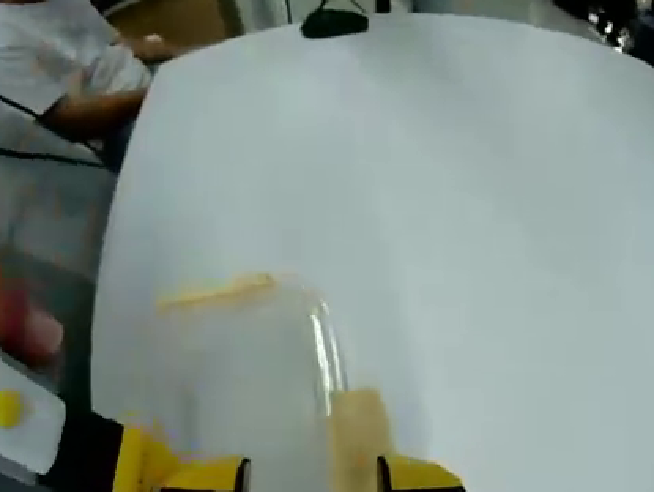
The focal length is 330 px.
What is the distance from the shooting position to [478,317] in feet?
0.69

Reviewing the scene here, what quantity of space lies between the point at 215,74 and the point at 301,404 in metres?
0.43

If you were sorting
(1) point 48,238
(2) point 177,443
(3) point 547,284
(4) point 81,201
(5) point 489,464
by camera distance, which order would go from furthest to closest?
(4) point 81,201 > (1) point 48,238 > (3) point 547,284 > (2) point 177,443 > (5) point 489,464

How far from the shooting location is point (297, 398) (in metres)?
0.20

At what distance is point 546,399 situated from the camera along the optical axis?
17.5 centimetres

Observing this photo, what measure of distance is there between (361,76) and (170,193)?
9.87 inches

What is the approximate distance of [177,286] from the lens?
0.25 meters

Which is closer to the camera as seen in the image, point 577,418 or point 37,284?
point 577,418

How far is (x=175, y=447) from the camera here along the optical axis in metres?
0.19

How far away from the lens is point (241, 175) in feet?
0.97

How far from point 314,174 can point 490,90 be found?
0.25 m

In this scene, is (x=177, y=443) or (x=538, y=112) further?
(x=538, y=112)

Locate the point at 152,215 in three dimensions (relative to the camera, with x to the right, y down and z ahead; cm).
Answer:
(-16.6, -3.4, 28.9)

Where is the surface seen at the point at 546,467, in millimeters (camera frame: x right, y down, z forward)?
(153, 140, 152)

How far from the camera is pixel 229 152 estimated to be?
315mm

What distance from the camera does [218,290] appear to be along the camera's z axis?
0.24 meters

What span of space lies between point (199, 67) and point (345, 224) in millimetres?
377

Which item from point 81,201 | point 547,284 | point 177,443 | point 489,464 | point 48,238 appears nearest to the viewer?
point 489,464

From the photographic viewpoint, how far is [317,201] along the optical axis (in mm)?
271

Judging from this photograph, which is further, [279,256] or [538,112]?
[538,112]

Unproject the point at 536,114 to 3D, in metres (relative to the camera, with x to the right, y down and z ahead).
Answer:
(0.244, -0.164, 0.314)

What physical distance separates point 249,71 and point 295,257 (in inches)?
11.68

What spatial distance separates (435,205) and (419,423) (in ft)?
0.54
